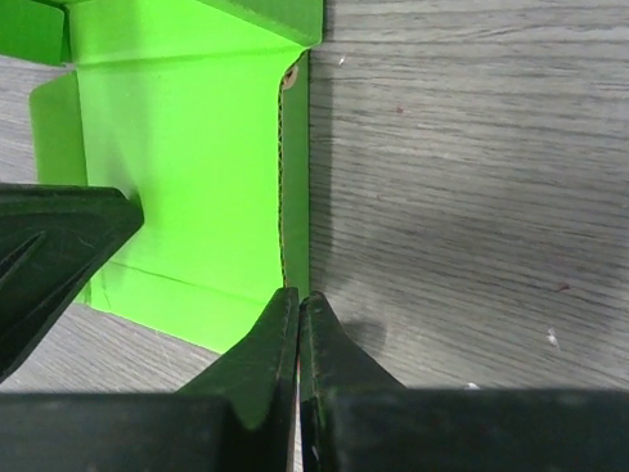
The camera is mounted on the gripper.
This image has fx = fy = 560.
Q: Estimate depth: the point at 611,386.
[A] 48cm
[B] 12cm
[C] 25cm
[D] 96cm
A: B
Q: What's the distance to the point at 264,144 from the camera position?
[A] 9cm
[B] 17cm
A: B
Q: Which sits closer to the camera, the point at 351,206 or the point at 606,140, in this frame?
[A] the point at 606,140
[B] the point at 351,206
A: A
Q: The point at 556,7 further away than the point at 68,327?
[A] No
[B] Yes
A: A
Q: How far apart, point to point, are the point at 606,140 and the point at 351,206?
[A] 4cm
[B] 7cm
A: B
